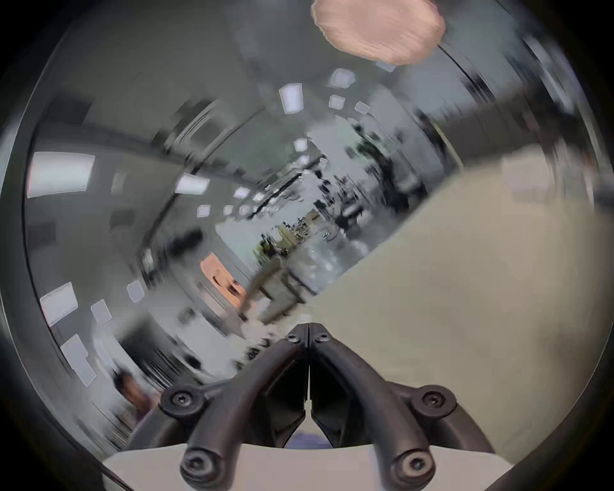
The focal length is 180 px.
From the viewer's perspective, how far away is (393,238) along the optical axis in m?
0.874

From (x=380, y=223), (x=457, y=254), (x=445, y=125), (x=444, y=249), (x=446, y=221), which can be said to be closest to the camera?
(x=457, y=254)

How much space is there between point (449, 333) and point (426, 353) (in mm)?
66

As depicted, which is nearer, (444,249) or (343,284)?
(444,249)

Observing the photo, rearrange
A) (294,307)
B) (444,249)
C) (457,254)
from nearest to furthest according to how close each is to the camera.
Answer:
(457,254) < (444,249) < (294,307)

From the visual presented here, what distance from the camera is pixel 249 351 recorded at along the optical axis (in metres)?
0.870

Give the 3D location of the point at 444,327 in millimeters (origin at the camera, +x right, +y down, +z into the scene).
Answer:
(309, 183, 305)

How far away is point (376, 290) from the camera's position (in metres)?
0.643

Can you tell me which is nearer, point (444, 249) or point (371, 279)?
point (444, 249)

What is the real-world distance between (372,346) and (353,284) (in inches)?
15.55

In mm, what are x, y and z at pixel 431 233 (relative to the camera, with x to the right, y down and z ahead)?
(507, -52, 627)

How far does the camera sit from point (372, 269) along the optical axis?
80.1cm

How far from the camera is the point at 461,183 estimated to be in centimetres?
68.2

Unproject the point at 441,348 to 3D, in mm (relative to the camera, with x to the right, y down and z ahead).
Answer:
(280, 216, 271)

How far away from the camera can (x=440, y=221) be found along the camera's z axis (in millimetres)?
634

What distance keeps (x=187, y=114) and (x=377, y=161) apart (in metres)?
3.234

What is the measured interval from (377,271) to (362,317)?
0.248 metres

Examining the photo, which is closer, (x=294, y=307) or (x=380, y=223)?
(x=294, y=307)

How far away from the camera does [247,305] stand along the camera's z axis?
1612 mm

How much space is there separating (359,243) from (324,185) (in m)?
1.890

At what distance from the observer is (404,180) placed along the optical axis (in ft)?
7.626

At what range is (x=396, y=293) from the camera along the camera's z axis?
1.768ft

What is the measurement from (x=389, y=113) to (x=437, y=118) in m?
2.043
